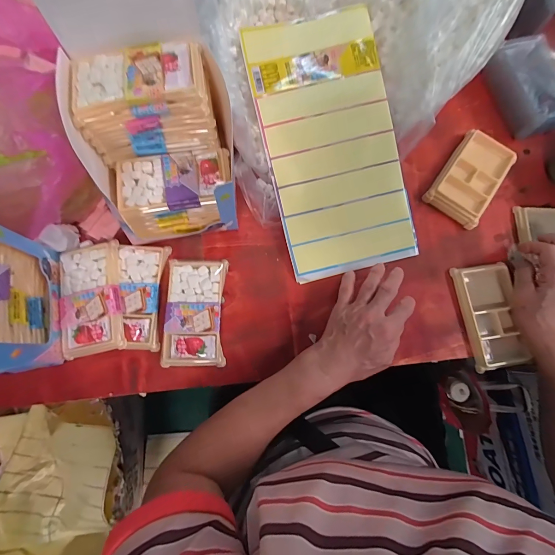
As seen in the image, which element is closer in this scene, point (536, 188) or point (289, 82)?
point (289, 82)

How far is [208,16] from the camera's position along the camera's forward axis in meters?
0.388

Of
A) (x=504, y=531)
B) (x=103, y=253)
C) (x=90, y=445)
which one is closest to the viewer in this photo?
(x=504, y=531)

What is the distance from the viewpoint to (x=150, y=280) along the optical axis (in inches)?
15.89

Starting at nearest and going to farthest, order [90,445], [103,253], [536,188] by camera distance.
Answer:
[103,253] → [536,188] → [90,445]

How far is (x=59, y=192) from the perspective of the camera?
1.148 feet

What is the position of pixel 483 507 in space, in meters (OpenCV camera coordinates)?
(0.166, 0.185, 0.250)

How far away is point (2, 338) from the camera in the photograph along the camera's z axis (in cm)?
31.3

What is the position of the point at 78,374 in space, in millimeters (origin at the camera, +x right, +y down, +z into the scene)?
(-249, 121, 389)

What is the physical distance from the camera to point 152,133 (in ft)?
1.181

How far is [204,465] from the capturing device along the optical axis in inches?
12.11

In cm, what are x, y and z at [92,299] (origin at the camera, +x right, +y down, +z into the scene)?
(-22.7, 2.7, 38.1)

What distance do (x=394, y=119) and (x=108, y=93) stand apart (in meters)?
0.350

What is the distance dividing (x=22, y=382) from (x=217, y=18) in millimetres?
512

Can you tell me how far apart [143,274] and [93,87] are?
21.1 cm

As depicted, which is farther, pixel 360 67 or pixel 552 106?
pixel 552 106

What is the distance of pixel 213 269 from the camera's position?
0.414 m

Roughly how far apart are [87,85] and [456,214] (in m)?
0.481

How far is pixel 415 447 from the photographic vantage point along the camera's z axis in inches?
15.73

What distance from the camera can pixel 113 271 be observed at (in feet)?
1.299

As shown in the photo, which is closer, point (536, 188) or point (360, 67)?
point (360, 67)

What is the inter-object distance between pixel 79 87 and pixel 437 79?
420 millimetres

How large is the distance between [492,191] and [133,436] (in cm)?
99.1
